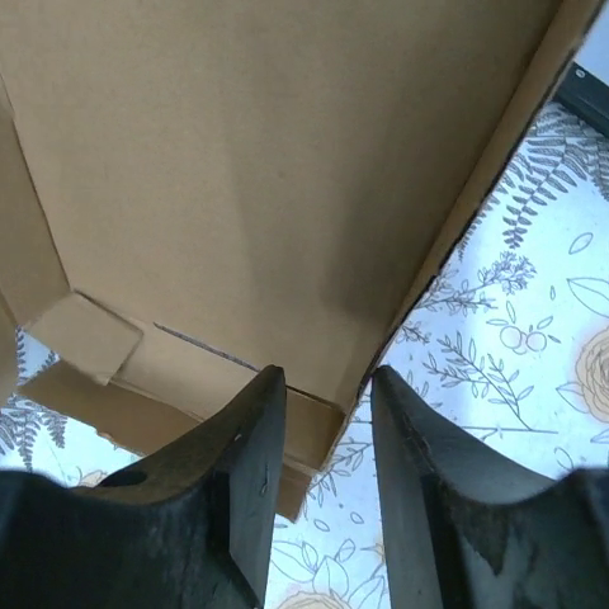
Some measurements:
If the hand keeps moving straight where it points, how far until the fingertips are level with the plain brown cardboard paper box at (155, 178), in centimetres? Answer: 4.1 centimetres
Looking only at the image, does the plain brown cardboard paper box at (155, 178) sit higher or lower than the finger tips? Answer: higher
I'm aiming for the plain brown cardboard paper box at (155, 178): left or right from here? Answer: left
